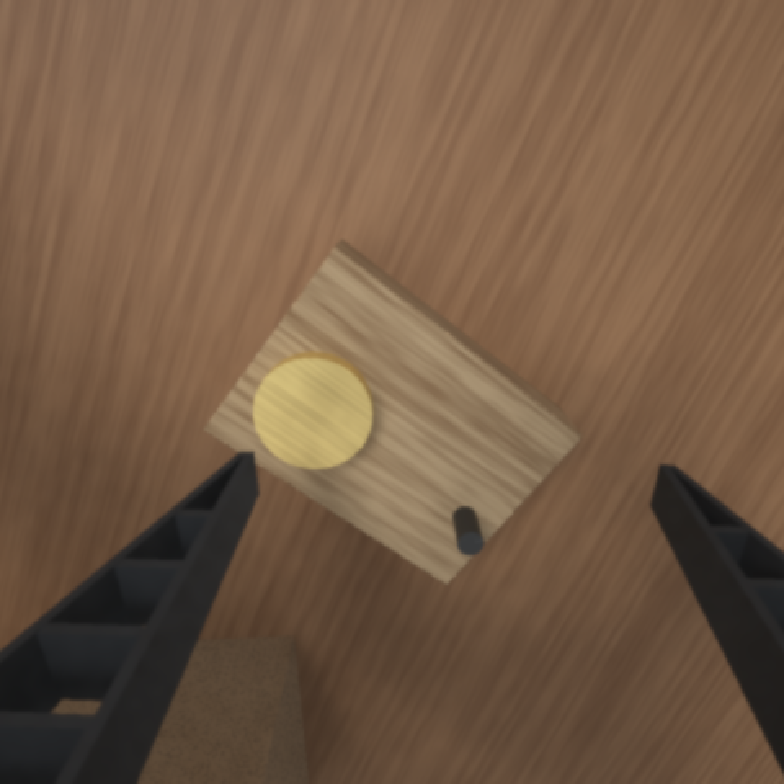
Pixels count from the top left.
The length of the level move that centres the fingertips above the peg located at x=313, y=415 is 4 cm.
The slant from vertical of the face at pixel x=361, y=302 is 90°.
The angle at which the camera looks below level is 71°.
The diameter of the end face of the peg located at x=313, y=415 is 3 cm.
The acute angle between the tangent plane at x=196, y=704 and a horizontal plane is 90°.
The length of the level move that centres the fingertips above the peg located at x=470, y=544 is 3 cm.
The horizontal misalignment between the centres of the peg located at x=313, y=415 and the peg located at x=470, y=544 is 6 cm.
